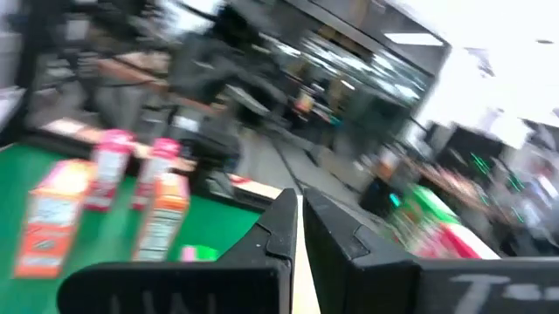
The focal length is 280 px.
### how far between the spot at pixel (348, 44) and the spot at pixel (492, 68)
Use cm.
184.0

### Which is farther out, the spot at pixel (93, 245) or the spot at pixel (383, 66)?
spot at pixel (383, 66)

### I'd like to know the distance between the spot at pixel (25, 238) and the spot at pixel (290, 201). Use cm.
36.0

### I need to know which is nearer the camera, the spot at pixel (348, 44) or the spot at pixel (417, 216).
spot at pixel (417, 216)

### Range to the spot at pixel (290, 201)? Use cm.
9.1

